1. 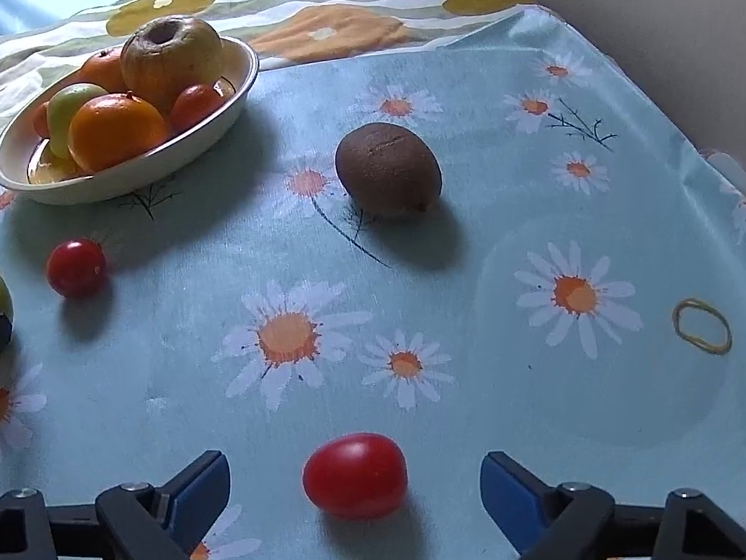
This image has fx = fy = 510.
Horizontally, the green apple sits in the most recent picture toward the left.
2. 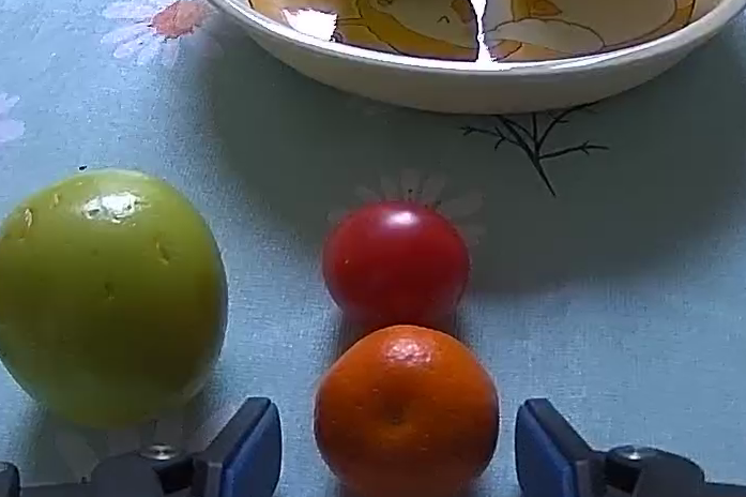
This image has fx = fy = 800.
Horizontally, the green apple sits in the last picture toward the left.
